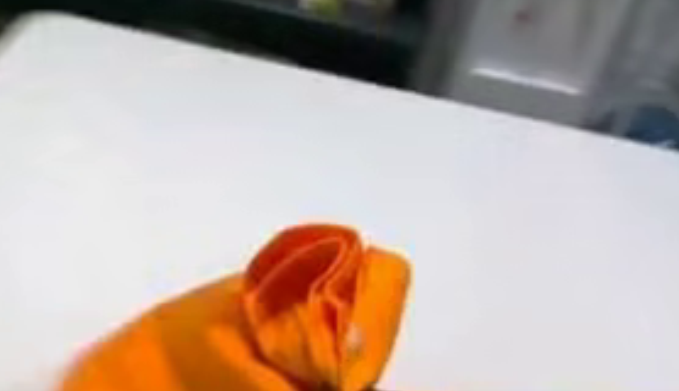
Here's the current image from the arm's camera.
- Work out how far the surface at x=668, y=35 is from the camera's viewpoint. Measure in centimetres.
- 200.5 cm.
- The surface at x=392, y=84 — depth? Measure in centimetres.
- 202.9 cm.
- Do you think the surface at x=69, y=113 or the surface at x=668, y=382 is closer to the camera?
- The surface at x=668, y=382.
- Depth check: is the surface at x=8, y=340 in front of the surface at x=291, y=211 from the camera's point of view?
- Yes.
